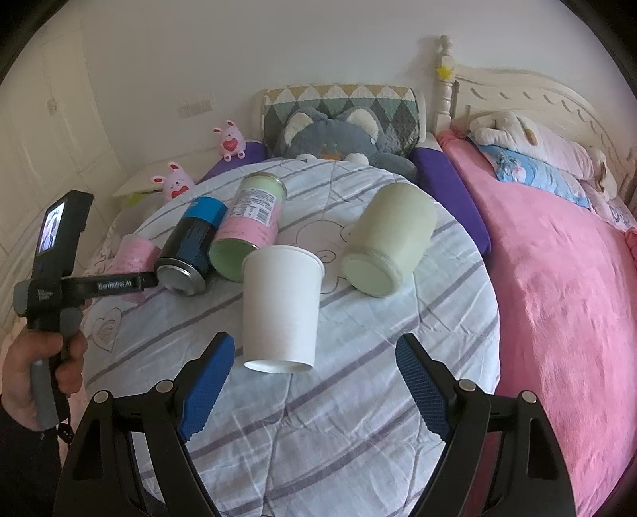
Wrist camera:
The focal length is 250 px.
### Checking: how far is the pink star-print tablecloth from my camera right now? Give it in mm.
I can't see the pink star-print tablecloth here.

### I need to know if the white paper cup is closer than 80 millimetres to the camera. (Y/N)
N.

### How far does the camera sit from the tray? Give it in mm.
I can't tell, because I don't see any tray.

